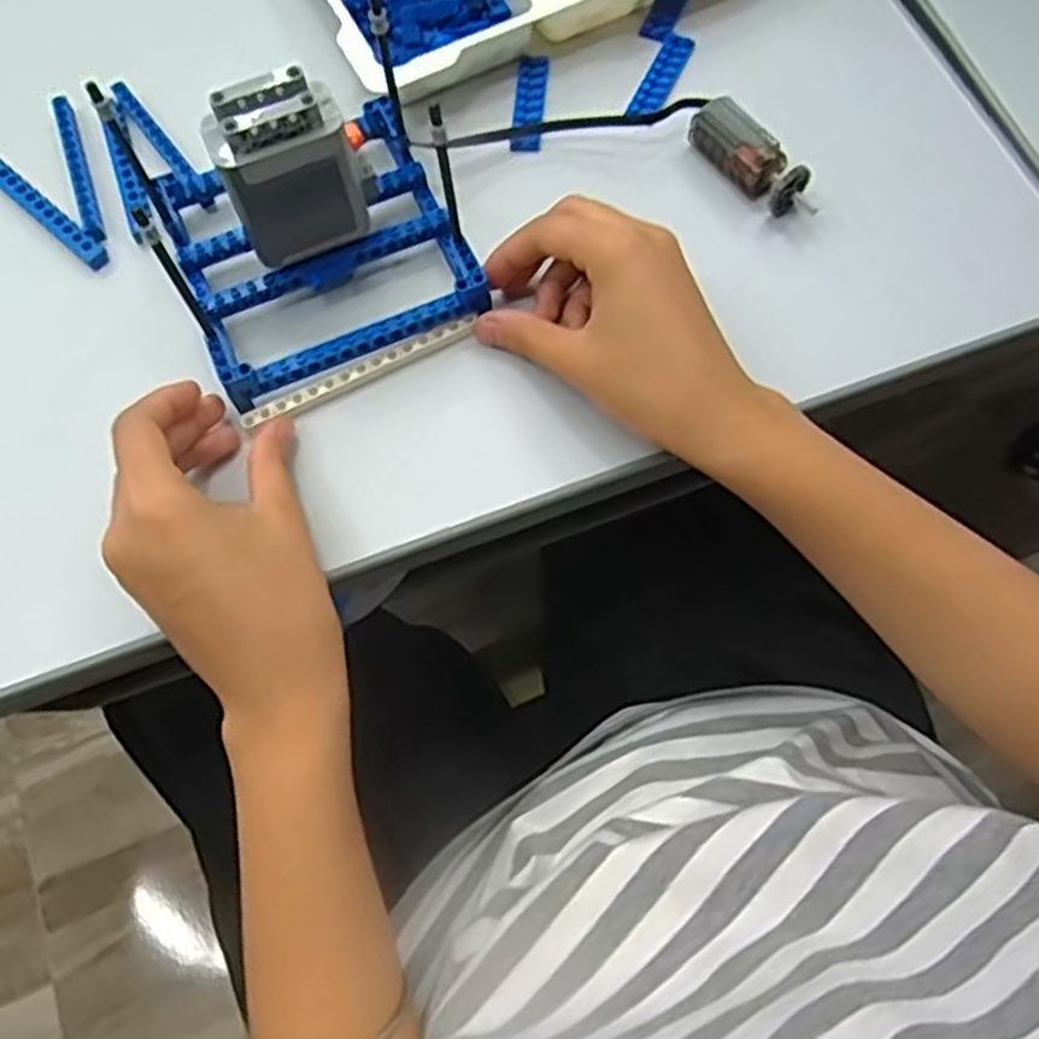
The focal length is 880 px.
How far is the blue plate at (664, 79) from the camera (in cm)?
47.2
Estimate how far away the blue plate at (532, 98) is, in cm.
47.0
